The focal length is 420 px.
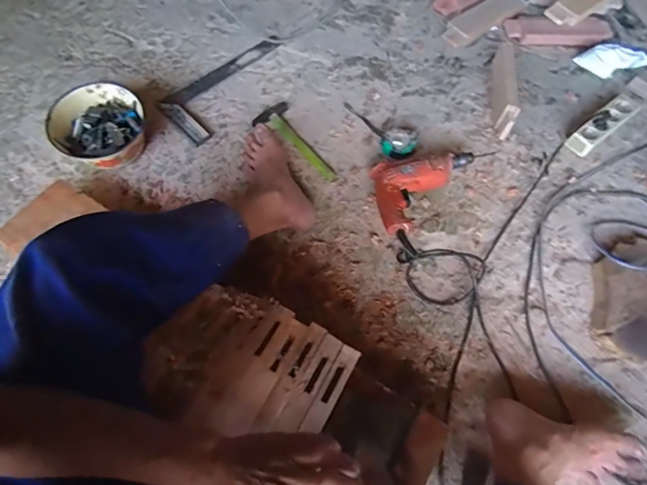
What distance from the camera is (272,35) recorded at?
106.6 centimetres

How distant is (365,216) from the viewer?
0.852 metres

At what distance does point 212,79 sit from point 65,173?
0.389 metres

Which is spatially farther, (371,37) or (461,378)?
(371,37)

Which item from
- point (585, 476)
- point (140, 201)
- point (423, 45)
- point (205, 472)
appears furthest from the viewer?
point (423, 45)

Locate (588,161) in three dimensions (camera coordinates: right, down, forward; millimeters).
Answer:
(586, -179, 925)

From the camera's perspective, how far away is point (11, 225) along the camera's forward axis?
766mm

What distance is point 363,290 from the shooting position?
79.2 centimetres

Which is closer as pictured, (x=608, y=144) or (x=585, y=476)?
(x=585, y=476)

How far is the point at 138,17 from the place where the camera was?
3.529 feet

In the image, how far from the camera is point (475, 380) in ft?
2.382

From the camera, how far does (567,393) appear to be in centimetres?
74.0

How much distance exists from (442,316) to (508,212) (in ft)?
0.904

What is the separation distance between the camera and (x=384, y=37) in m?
1.101

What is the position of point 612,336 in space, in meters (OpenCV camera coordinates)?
(0.515, 0.168, 0.746)

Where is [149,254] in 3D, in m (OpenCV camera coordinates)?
(-0.228, 0.016, 0.548)

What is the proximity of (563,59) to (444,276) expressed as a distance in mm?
698

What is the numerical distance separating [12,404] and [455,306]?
2.194 feet

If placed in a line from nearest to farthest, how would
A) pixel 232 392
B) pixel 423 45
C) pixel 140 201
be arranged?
pixel 232 392 → pixel 140 201 → pixel 423 45

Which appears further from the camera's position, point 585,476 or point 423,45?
point 423,45

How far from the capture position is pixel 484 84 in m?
1.034

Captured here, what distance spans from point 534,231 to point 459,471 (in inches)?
18.81

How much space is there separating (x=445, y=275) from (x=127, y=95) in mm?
745
